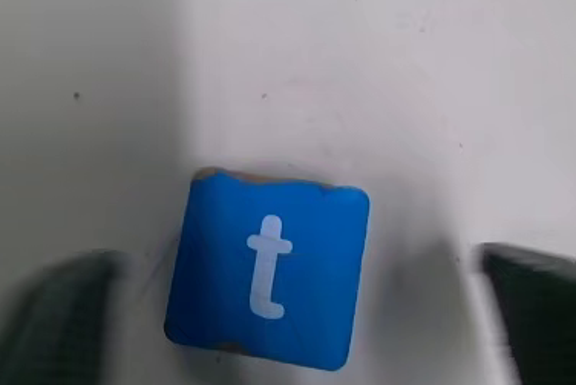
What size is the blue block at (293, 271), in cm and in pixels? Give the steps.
Actual size: about 3.1 cm
Endpoints: (178, 255), (358, 281)
Size in the image = sqrt((358 - 178)^2 + (281 - 255)^2) = 182 px
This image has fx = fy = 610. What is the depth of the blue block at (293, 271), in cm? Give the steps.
Depth = focal length * actual size / size in the image = 610 * 3.1 / 182 = 10.4 cm
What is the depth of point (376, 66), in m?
0.124
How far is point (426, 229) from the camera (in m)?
0.116
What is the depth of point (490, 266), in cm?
9.5
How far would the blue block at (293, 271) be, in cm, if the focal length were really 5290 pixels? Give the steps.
Depth = focal length * actual size / size in the image = 5290 * 3.1 / 182 = 90.1 cm
